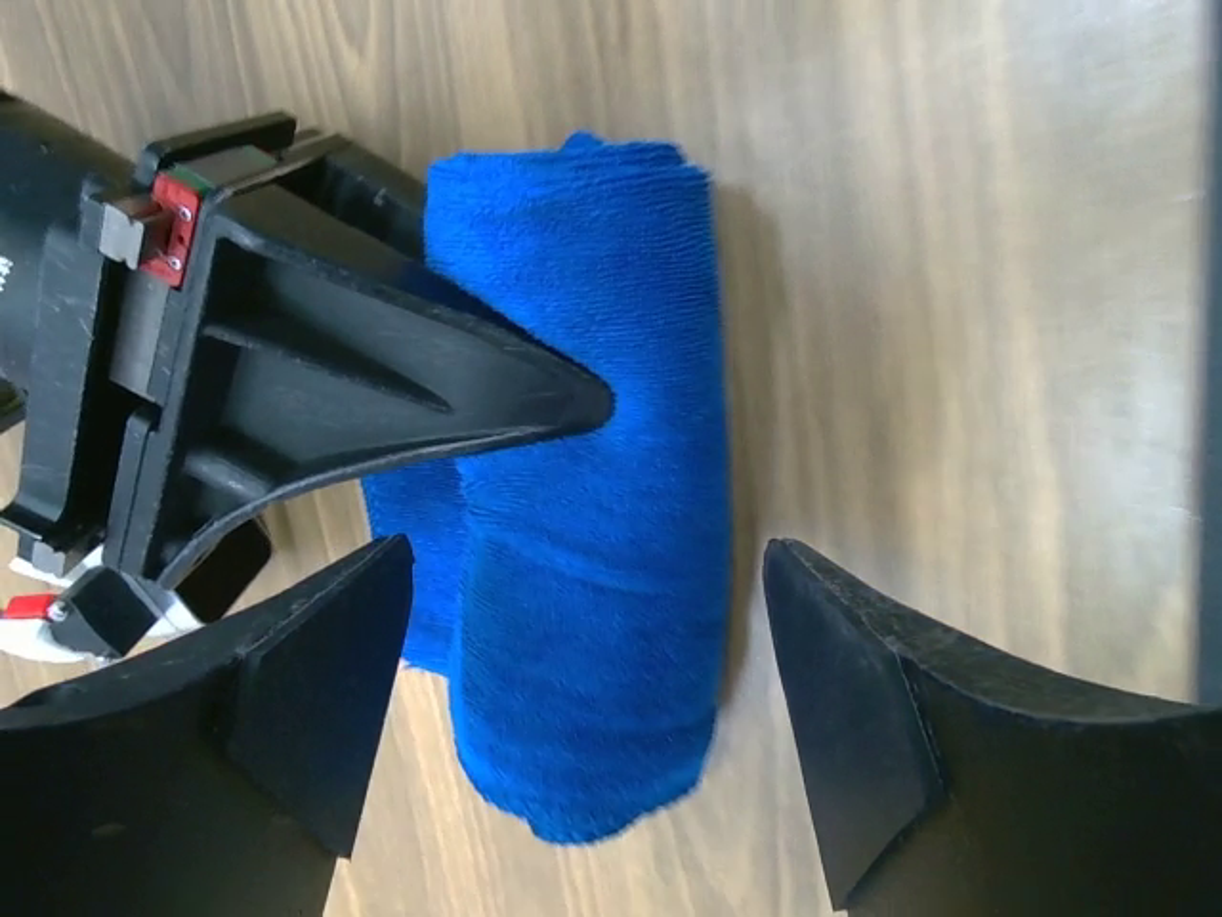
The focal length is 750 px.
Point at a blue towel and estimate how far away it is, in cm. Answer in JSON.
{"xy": [611, 478], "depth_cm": 15.9}
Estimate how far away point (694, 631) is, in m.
0.17
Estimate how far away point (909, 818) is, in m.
0.08
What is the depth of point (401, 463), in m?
0.16
